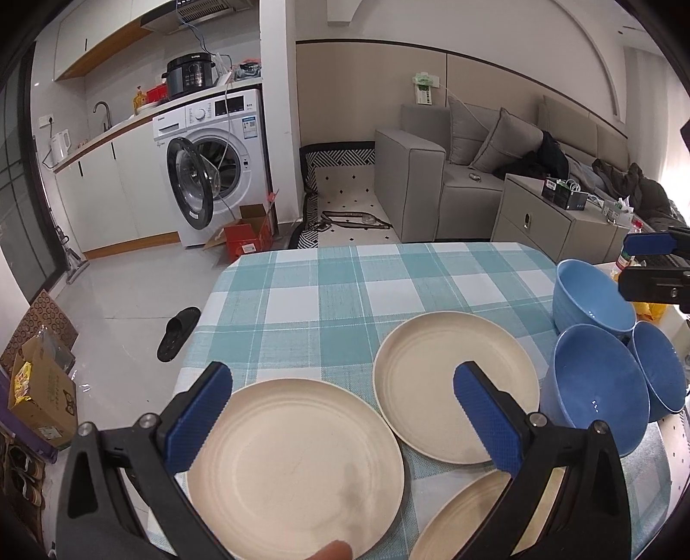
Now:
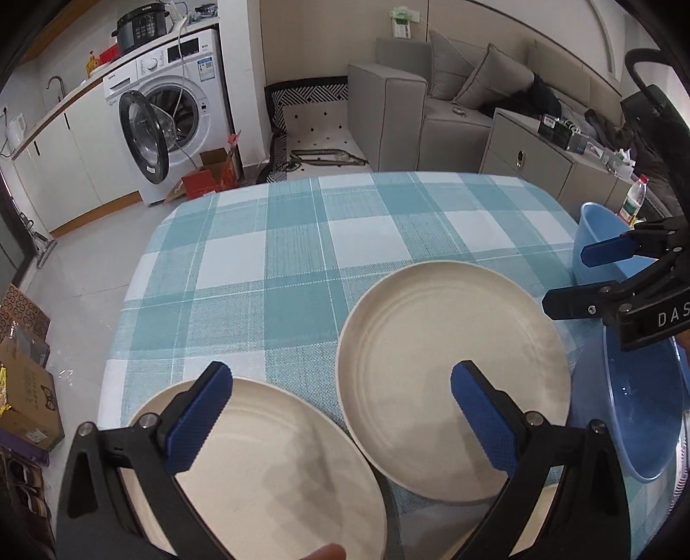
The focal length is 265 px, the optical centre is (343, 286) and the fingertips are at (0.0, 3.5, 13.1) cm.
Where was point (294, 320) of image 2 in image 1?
[342, 348]
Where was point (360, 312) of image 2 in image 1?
[388, 344]
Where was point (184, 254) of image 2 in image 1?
[252, 296]
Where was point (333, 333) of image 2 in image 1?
[370, 358]
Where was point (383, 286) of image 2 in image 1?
[404, 327]
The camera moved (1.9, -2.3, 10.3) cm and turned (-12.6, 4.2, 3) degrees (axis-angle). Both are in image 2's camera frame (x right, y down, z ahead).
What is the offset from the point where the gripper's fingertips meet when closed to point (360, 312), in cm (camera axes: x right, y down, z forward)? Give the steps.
In image 1: (388, 344)
Lens distortion: small
Without the rotation = (388, 344) rotated by (12.6, -4.2, -3) degrees = (369, 283)
Shift in y = 283 - 312 = -29 px
Pixels from centre = 283 - 286 = -3 px
Depth = (focal length · move down - pixels from centre · move ahead) / shift = (265 · (-2.3) - (-3) · 10.3) / (-29) = (-609.5 - (-30.9)) / (-29) = -578.6 / (-29) = 20.0 cm
Right of the camera = (x - centre x) · depth / focal length = (360 - 343) · 20.0 / 265 = 1.3 cm
Down from the camera = (y - centre y) · depth / focal length = (312 - 286) · 20.0 / 265 = 2.0 cm
Offset = (right, down, depth) - fingertips = (1.3, 2.0, 20.0) - (0.0, 3.5, 13.1) = (1.3, -1.5, 6.9) cm
If I closed now, would that point be between the fingertips? no
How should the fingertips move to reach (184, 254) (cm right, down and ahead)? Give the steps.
In image 1: (252, 296)
Lens distortion: too large to triangulate
Estimated depth ≈ 27.3 cm
Right of the camera ≈ -18.8 cm
Down from the camera ≈ -3.9 cm
Offset = (right, down, depth) - fingertips = (-18.8, -3.9, 27.3) - (0.0, 3.5, 13.1) = (-18.8, -7.4, 14.2) cm
If I closed now, would that point be between the fingertips? no
